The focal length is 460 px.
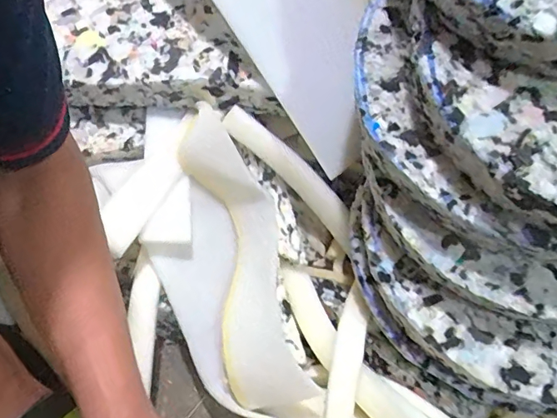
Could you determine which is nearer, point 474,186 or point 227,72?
point 474,186

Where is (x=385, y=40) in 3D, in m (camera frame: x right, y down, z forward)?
(0.090, -0.141, 0.394)

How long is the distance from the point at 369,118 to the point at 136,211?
263mm

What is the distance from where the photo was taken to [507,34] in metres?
0.30

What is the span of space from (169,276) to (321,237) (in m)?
0.17

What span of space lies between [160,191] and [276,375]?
0.22 m

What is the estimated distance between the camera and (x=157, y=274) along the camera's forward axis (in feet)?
1.56

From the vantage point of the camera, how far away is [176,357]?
0.51 metres

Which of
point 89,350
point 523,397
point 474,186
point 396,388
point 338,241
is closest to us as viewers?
point 89,350

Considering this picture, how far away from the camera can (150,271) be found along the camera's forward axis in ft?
1.58

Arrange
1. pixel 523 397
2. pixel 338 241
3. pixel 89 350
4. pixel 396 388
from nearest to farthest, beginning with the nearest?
pixel 89 350
pixel 523 397
pixel 396 388
pixel 338 241

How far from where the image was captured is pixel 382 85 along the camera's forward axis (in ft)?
1.27

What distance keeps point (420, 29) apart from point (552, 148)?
125 mm

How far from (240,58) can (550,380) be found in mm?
414

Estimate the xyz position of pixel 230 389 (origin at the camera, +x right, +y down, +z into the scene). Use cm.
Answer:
(-4.6, 17.0, 43.5)

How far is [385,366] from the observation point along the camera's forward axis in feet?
1.54

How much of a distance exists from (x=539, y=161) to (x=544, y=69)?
0.204 ft

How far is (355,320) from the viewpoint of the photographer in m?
0.48

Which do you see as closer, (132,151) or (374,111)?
(374,111)

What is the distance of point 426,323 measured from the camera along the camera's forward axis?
1.317ft

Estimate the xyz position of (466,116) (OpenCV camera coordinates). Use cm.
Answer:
(12.8, -6.4, 32.5)

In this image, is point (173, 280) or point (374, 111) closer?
point (374, 111)

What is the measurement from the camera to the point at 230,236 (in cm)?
50.0
